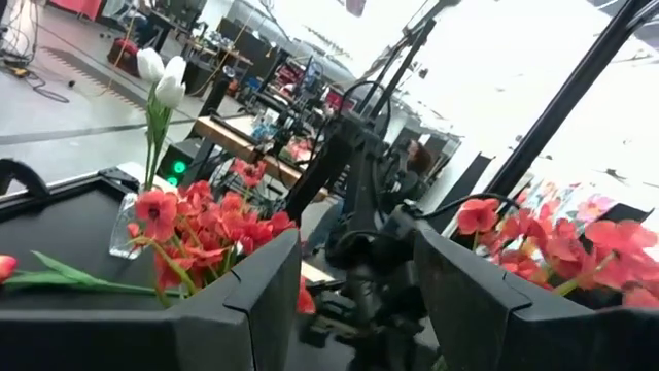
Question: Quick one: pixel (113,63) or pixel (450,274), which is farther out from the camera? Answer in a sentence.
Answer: I'd go with pixel (113,63).

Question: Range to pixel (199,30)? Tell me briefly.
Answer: 5.07m.

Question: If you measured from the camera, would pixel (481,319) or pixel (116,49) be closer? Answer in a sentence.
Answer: Pixel (481,319) is closest.

